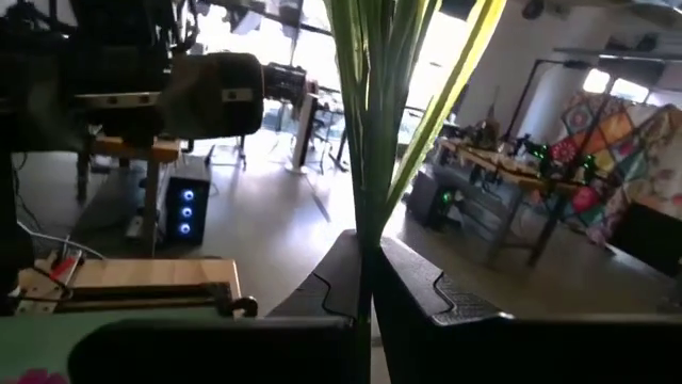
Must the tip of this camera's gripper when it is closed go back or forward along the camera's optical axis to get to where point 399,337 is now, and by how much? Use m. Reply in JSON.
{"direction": "back", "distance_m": 0.034}

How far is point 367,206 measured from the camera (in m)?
0.095

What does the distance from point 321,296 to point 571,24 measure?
19.402ft

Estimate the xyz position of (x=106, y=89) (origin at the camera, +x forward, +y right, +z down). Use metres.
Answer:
(0.243, -0.166, -0.070)

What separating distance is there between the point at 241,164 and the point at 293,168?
626mm

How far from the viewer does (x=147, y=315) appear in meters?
0.647

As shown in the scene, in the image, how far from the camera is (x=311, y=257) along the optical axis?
2.512m

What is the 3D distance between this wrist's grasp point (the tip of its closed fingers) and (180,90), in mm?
210

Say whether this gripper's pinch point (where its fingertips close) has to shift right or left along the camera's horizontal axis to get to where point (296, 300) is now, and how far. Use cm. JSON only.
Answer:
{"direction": "left", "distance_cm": 1.8}

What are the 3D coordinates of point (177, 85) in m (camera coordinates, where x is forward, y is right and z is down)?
(0.250, -0.118, -0.074)

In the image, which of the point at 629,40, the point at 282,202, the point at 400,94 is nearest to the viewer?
the point at 400,94

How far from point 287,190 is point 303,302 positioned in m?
3.538

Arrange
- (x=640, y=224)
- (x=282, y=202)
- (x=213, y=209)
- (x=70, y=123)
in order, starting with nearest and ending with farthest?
(x=70, y=123) → (x=213, y=209) → (x=282, y=202) → (x=640, y=224)

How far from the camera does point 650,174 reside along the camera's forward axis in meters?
3.744

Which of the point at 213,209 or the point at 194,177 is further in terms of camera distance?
the point at 213,209

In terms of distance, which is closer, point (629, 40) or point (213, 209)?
point (213, 209)

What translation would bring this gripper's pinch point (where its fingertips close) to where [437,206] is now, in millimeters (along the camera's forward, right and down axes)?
(3402, 978, 163)

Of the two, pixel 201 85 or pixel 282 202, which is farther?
pixel 282 202

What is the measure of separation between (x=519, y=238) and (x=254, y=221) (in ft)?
7.964

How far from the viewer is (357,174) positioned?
0.311ft

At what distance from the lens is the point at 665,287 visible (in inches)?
139.26

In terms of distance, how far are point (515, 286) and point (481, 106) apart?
2.480 metres

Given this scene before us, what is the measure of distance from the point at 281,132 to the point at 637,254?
4405 millimetres

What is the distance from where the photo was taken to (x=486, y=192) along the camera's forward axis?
10.668ft

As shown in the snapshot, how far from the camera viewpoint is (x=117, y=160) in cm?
277.2

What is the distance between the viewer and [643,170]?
12.446ft

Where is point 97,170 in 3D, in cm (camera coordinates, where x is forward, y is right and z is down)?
(256.7, -181.2, -13.6)
